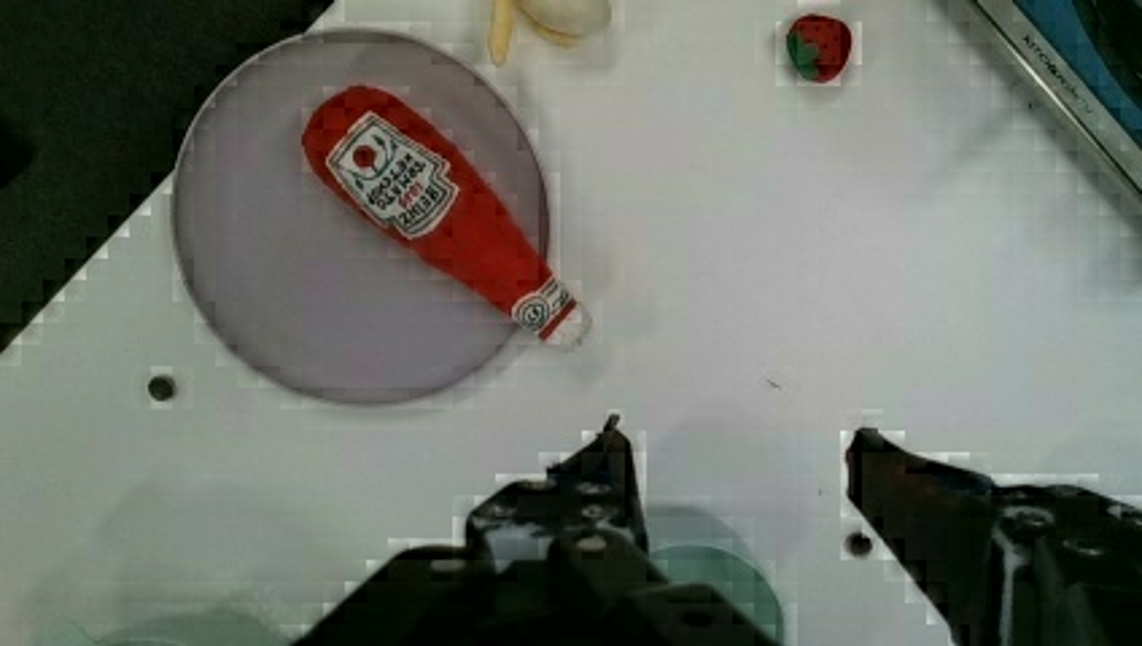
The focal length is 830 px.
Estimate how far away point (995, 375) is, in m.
0.56
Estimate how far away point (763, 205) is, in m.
0.55
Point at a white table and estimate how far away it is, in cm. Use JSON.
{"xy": [833, 254], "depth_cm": 55.6}
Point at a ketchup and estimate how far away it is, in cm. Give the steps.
Position in the image: (440, 208)
Opposite edges: (319, 111), (584, 310)
Apparent span = √((584 − 319)² + (310 − 111)²) = 331 px
True span ≈ 20.1 cm
Depth = focal length × true span / apparent span = 830 × 20.1 / 331 = 50.4 cm
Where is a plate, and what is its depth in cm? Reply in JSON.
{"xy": [270, 294], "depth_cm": 52.2}
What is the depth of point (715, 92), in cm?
54.0
